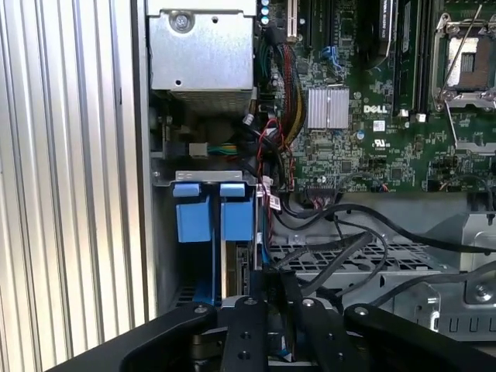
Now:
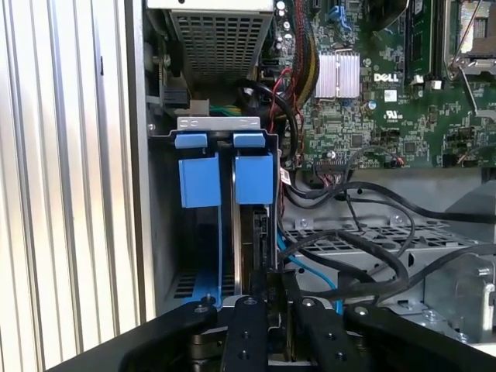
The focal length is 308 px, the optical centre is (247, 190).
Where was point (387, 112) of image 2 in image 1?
[376, 141]
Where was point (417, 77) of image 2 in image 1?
[402, 111]
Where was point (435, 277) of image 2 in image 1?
[401, 297]
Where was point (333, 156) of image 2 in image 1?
[324, 181]
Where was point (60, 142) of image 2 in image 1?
[84, 164]
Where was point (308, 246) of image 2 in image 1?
[293, 264]
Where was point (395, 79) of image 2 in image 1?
[384, 110]
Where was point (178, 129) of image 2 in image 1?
[176, 180]
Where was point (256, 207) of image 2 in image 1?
[238, 242]
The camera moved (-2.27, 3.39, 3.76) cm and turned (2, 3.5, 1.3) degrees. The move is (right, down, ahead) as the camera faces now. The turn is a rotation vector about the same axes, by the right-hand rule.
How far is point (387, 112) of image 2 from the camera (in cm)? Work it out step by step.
Same point in image 1: (376, 141)
Lens distortion: small
With the camera's turn undone = (376, 141) rotated by (-2, -3.5, -1.3) degrees = (353, 150)
Shift in y = 150 - 112 = 38 px
Pixels from centre = 150 - 190 = -40 px
Depth = (focal length × move down - pixels from centre × move ahead) / shift = (308 × 3.39 - (-40) × 3.76) / 38 = (1044.12 - (-150.4)) / 38 = 1194.52 / 38 = 31.4 cm
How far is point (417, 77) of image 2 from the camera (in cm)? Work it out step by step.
Same point in image 1: (402, 111)
Lens distortion: small
With the camera's turn undone = (402, 111) rotated by (-2, -3.5, -1.3) degrees = (376, 121)
Shift in y = 121 - 77 = 44 px
Pixels from centre = 121 - 190 = -69 px
Depth = (focal length × move down - pixels from centre × move ahead) / shift = (308 × 3.39 - (-69) × 3.76) / 44 = (1044.12 - (-259.44)) / 44 = 1303.56 / 44 = 29.6 cm
